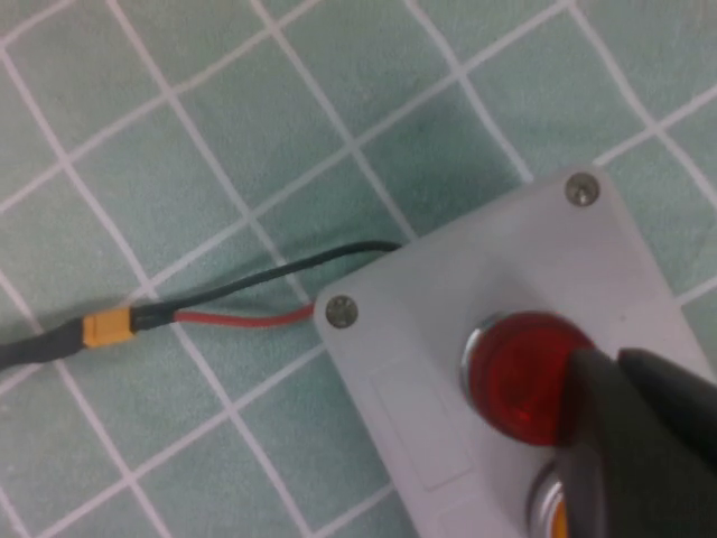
Q1. In this image, which is closer: the small round translucent red button seen at (x=525, y=376) or point (x=275, y=399)?
A1. The small round translucent red button seen at (x=525, y=376) is in front.

Q2. Between point (x=113, y=246) and point (x=468, y=336), which is further from where the shot was taken?
A2. Point (x=113, y=246) is deeper.

Q3. How far is point (x=46, y=254) from me, looking through this camera?
A3. That's 22.9 cm.

